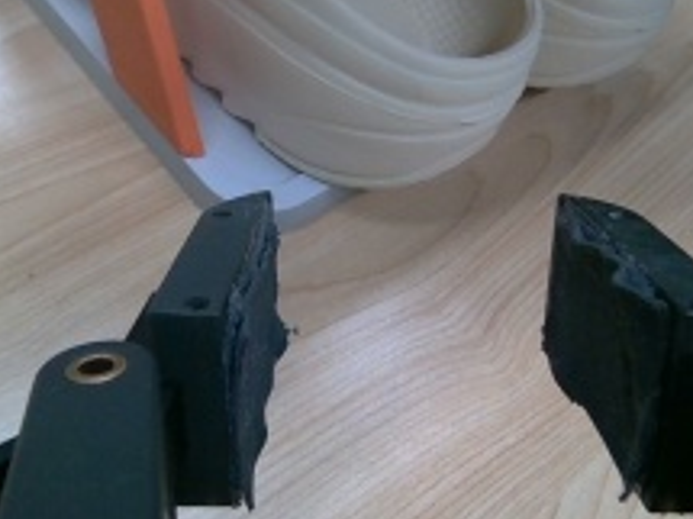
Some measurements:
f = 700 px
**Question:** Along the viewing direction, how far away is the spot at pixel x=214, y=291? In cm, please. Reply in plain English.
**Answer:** Maybe 8.0 centimetres.

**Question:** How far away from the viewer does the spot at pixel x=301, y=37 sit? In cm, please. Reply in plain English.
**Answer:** 18.5 centimetres from the camera.

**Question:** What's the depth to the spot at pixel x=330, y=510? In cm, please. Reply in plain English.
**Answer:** I'd say 17.5 centimetres.

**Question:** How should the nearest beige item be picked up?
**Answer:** Gently, by its rim.

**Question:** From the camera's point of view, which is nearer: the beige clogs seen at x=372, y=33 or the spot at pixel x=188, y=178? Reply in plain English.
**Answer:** That would be the beige clogs seen at x=372, y=33.

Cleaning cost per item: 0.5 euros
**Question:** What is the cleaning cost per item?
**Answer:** The cleaning cost is 0.5 euros per item.

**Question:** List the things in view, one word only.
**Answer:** Clogs

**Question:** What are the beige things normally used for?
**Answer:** They are worn on the feet for walking around.

